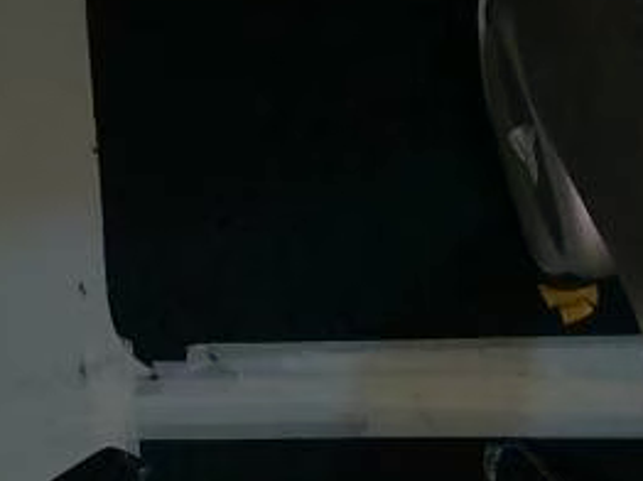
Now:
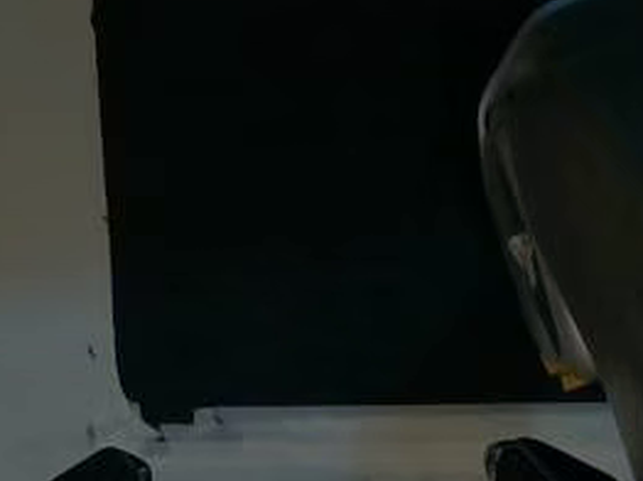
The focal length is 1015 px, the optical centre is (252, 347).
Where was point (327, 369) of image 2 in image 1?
[322, 303]
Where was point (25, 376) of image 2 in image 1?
[15, 315]
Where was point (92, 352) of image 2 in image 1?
[82, 289]
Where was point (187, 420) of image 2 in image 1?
[181, 358]
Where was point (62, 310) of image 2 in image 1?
[52, 246]
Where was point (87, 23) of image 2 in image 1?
out of view
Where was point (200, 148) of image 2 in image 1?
[190, 75]
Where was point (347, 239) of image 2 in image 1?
[342, 168]
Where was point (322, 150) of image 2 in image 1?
[317, 76]
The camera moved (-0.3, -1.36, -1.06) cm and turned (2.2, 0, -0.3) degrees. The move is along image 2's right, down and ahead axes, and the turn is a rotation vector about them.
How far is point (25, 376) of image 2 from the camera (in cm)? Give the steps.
In image 1: (15, 315)
Lens distortion: small
Corrected for the turn = (15, 315) rotated by (-2.2, 0, 0.3) degrees = (15, 353)
Parallax in y = 353 - 376 = -23 px
Pixels from centre = 353 - 347 = 6 px
Depth = (focal length * move down - pixels from centre * move ahead) / parallax = (1015 * (-1.36) - 6 * (-1.06)) / (-23) = (-1380.4 - (-6.36)) / (-23) = -1374.04 / (-23) = 59.7 cm
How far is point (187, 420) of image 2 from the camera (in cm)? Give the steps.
In image 1: (181, 358)
Lens distortion: small
Corrected for the turn = (181, 358) rotated by (-2.2, 0, 0.3) degrees = (181, 397)
Parallax in y = 397 - 420 = -23 px
Pixels from centre = 397 - 347 = 50 px
Depth = (focal length * move down - pixels from centre * move ahead) / parallax = (1015 * (-1.36) - 50 * (-1.06)) / (-23) = (-1380.4 - (-53)) / (-23) = -1327.4 / (-23) = 57.7 cm
